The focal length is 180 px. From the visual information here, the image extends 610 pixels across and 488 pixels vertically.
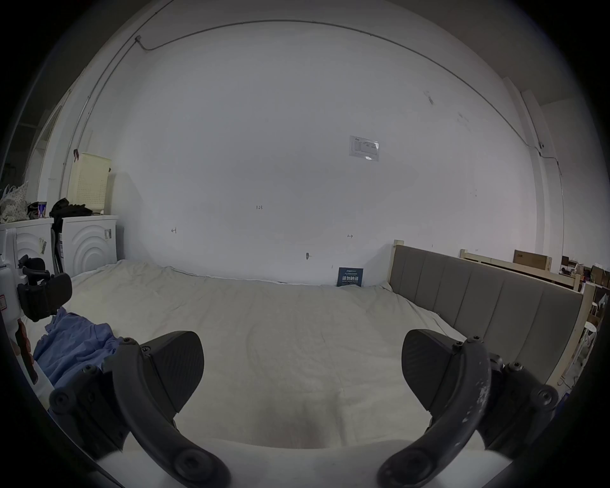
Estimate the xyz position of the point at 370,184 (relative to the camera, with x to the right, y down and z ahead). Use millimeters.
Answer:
(454, -416, 1160)

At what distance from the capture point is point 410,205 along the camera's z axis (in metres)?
1.20

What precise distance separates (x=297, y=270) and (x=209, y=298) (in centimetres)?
59.8

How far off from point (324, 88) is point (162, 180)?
142.7 cm

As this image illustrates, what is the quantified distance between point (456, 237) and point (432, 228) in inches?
13.24

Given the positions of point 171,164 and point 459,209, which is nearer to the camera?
point 171,164

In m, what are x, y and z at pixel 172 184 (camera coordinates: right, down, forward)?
(-0.976, -0.440, 1.047)

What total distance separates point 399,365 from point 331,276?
0.82 metres

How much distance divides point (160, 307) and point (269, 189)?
902mm

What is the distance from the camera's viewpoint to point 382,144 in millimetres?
1133

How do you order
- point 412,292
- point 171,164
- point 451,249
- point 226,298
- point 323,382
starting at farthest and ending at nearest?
point 451,249 → point 171,164 → point 412,292 → point 226,298 → point 323,382

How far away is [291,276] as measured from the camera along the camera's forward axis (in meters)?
1.18

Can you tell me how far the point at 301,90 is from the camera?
103.8 centimetres

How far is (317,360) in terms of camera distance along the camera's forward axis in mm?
440

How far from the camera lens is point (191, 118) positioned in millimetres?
993

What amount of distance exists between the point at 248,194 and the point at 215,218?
0.908ft

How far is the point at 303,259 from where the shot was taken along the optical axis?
1.18m

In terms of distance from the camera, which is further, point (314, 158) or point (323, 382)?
point (314, 158)

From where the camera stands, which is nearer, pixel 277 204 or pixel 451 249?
pixel 277 204

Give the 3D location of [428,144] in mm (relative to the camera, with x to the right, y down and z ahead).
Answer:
(1056, -858, 1155)

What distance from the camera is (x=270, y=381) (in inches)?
13.57

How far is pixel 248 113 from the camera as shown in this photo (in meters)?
1.03

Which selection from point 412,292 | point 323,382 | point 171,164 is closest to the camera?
point 323,382
